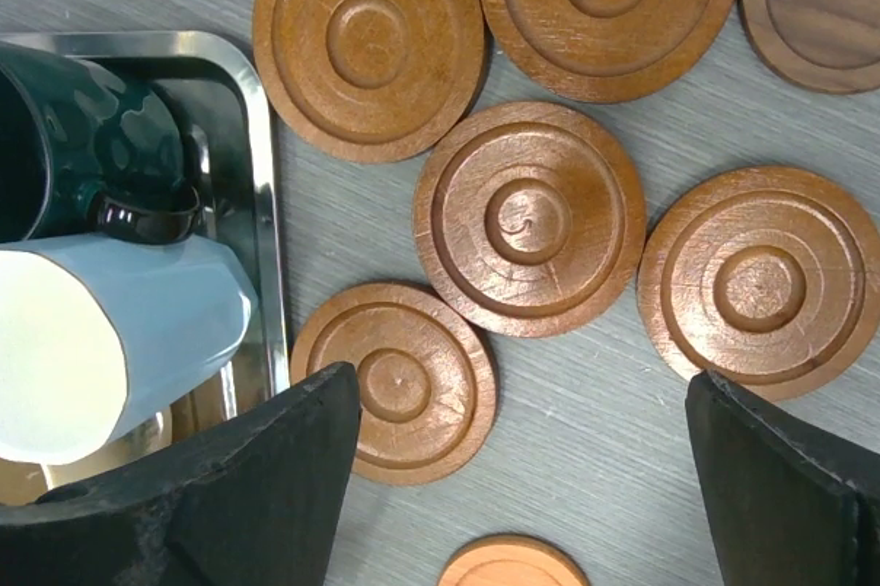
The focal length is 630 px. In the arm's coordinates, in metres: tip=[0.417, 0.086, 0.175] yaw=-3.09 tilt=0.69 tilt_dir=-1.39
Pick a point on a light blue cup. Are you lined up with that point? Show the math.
Light blue cup: at (85, 325)
Spot straight below the gripper: (563, 282)
Offset right in the picture ≈ -0.162 m
Offset up in the picture ≈ -0.002 m
Picture right, in the arm's axes = (cos(yaw), sin(yaw)) = (cos(-3.09), sin(-3.09)) = (-0.999, -0.052)
Picture up, in the arm's axes = (-sin(yaw), cos(yaw)) = (0.052, -0.999)
Move = offset right × picture right + offset up × picture up = -0.162 × (-0.999, -0.052) + (-0.002) × (0.052, -0.999) = (0.162, 0.010) m
Target = tip + move = (0.417, 0.086) + (0.162, 0.010) = (0.579, 0.096) m
Length of the move = √(0.162² + 0.010²) = 0.162 m
Lined up (within 0.02 m)? 0.162 ≥ 0.02, so no
